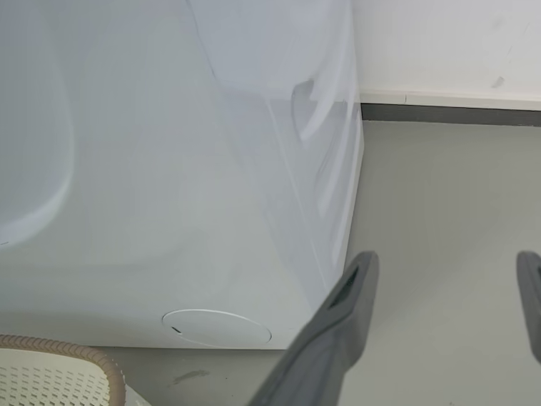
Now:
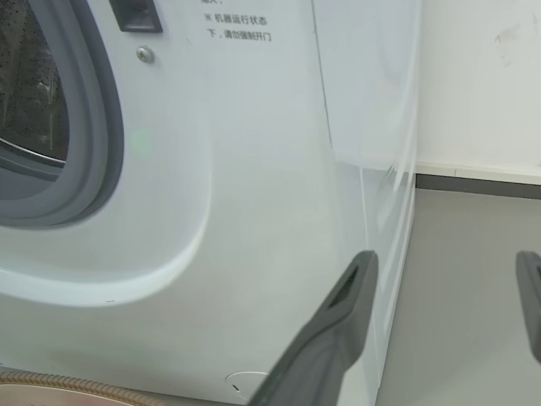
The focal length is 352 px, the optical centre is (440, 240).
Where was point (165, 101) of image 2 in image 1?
out of view
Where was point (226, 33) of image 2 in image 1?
out of view
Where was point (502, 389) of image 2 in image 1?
[459, 311]
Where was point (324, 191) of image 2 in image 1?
[192, 72]
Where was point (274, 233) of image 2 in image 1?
[150, 135]
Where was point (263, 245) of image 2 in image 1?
[143, 153]
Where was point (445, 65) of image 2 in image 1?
out of view
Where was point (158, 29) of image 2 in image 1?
out of view
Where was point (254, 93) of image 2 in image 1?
out of view
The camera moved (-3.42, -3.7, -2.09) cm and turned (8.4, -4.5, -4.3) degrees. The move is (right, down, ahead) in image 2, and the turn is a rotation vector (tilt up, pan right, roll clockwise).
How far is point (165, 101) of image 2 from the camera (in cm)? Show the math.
Match in image 1: out of view, so can't triangulate
Depth by eye ~ 20.2 cm
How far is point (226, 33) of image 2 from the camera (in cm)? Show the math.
Match in image 1: out of view, so can't triangulate
Depth by eye ~ 15.8 cm
